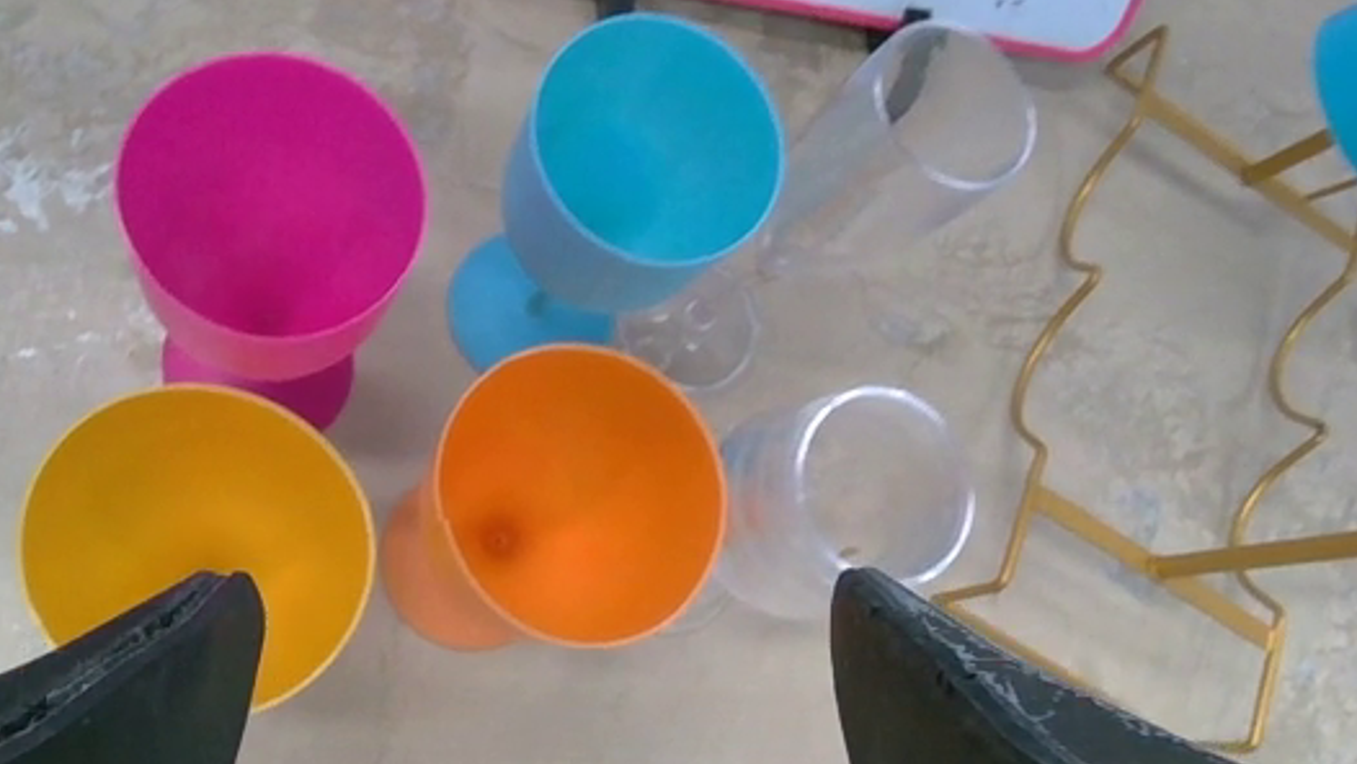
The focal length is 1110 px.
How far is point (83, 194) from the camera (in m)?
0.44
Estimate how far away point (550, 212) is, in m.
0.33
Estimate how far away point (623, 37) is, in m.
0.35
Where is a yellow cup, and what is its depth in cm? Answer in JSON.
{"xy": [192, 481], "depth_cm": 32.7}
